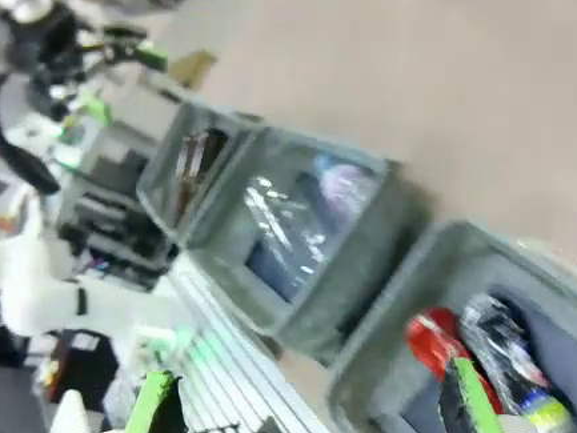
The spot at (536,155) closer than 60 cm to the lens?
Yep
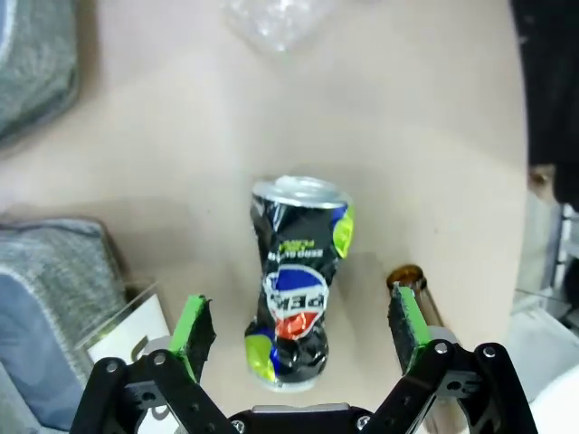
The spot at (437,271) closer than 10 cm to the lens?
Nope
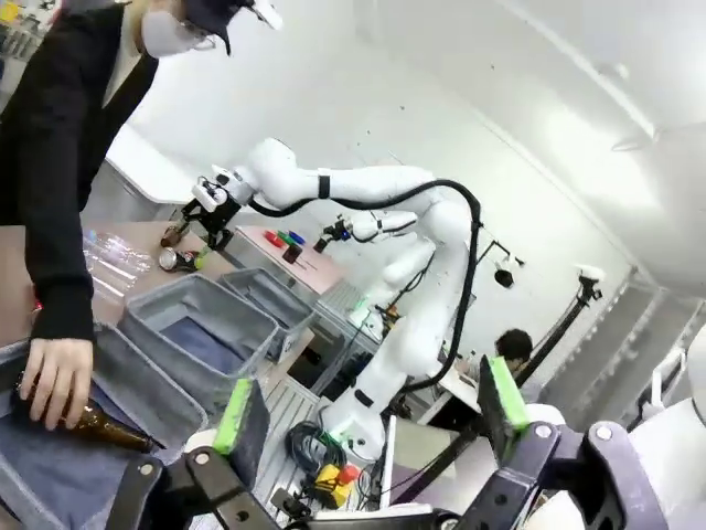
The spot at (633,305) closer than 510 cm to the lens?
Yep
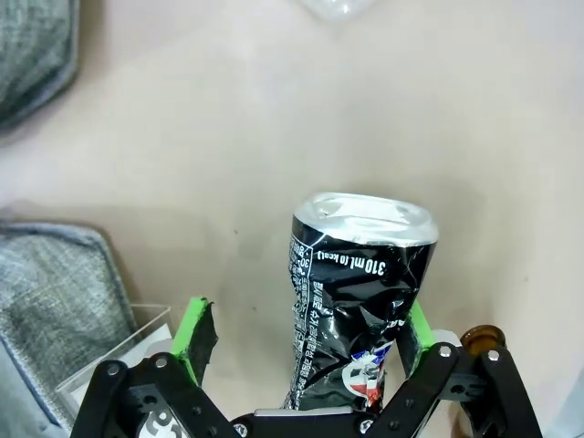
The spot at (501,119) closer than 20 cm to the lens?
Yep
